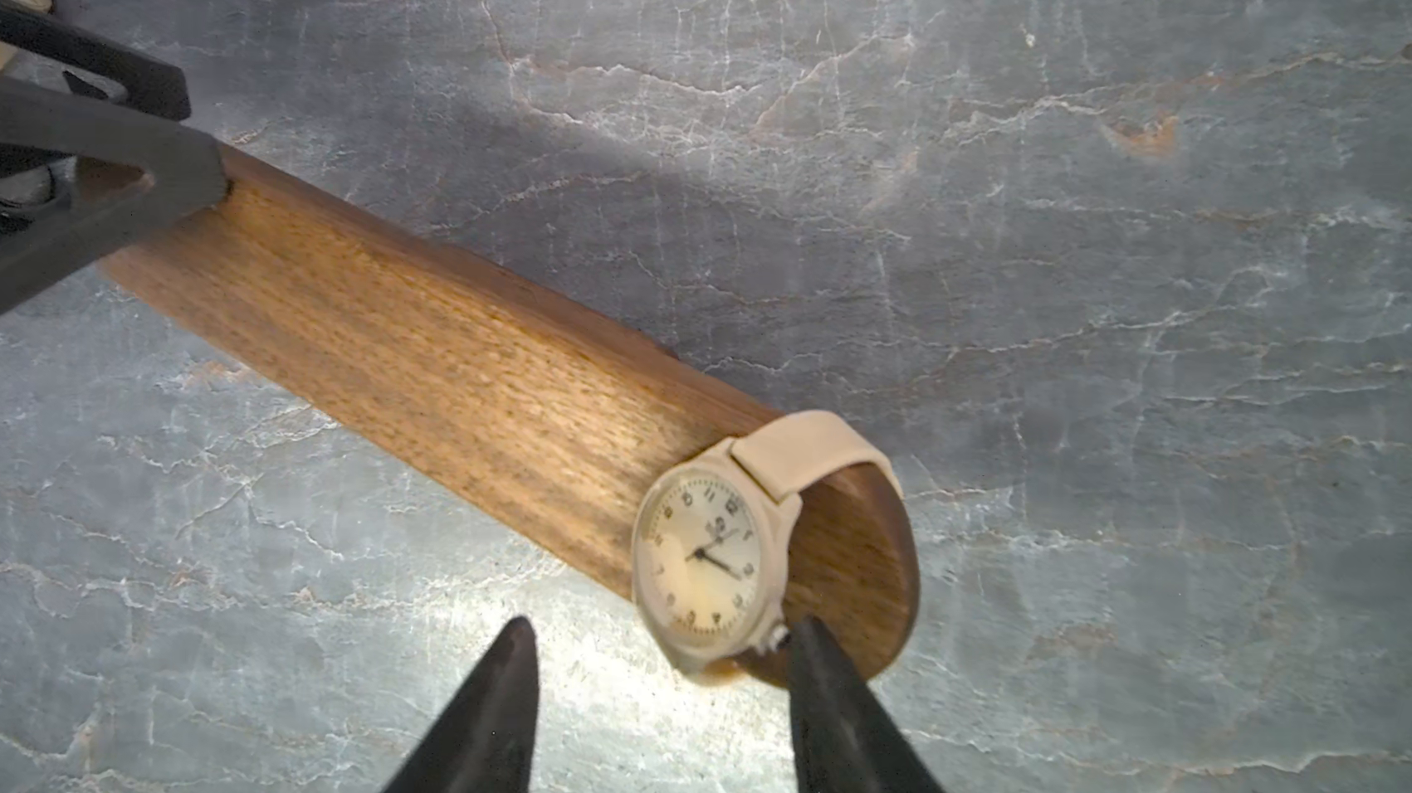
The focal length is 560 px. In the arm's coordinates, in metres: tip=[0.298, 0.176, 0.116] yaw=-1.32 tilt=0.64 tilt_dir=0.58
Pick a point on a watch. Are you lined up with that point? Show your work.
Watch: at (716, 518)
Going straight down, the gripper lands at: (663, 648)
Offset right in the image ≈ 0.010 m
Offset up in the image ≈ 0.021 m
Image right, in the arm's axes = (cos(yaw), sin(yaw)) = (cos(-1.32), sin(-1.32)) = (0.248, -0.969)
Image up, in the arm's axes = (-sin(yaw), cos(yaw)) = (0.969, 0.248)
Move = offset right * image right + offset up * image up = 0.010 * (0.248, -0.969) + 0.021 * (0.969, 0.248) = (0.023, -0.004) m
Goal = tip + move = (0.298, 0.176) + (0.023, -0.004) = (0.321, 0.172) m
Length of the move = sqrt(0.023^2 + (-0.004)^2) = 0.023 m
Lined up (within 0.02 m)? 0.023 >= 0.02, so no
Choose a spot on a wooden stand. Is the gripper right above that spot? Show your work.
Wooden stand: at (529, 400)
Going straight down, the gripper lands at: (663, 648)
Offset right in the image ≈ -0.032 m
Offset up in the image ≈ 0.040 m
Image right, in the arm's axes = (cos(yaw), sin(yaw)) = (cos(-1.32), sin(-1.32)) = (0.248, -0.969)
Image up, in the arm's axes = (-sin(yaw), cos(yaw)) = (0.969, 0.248)
Move = offset right * image right + offset up * image up = -0.032 * (0.248, -0.969) + 0.040 * (0.969, 0.248) = (0.031, 0.041) m
Goal = tip + move = (0.298, 0.176) + (0.031, 0.041) = (0.329, 0.217) m
Length of the move = sqrt(0.031^2 + 0.041^2) = 0.051 m
Lined up (within 0.02 m)? 0.051 >= 0.02, so no
